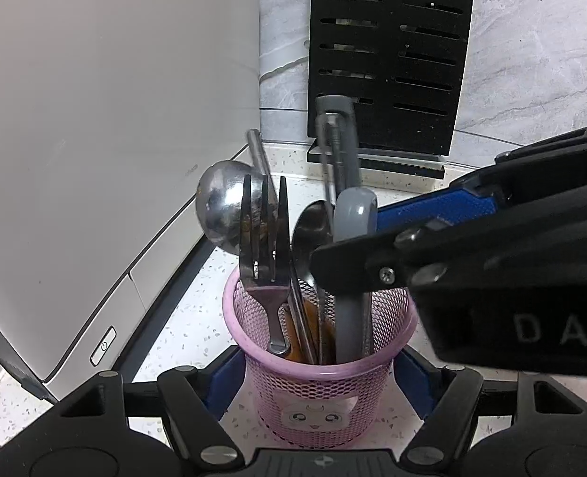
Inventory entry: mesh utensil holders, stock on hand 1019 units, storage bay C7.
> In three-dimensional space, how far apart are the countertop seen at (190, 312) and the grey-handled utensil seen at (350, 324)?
0.180 m
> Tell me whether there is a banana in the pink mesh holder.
No, there is no banana in the holder.
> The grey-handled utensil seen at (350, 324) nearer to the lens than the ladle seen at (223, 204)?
Yes
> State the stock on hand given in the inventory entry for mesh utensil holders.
The stock on hand is 1019 units.
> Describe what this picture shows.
A pink mesh holder full of metal utensils, including a fork, stands on a speckled white counter, with black gripper parts in the foreground and a black slotted object against a marble-look wall behind.
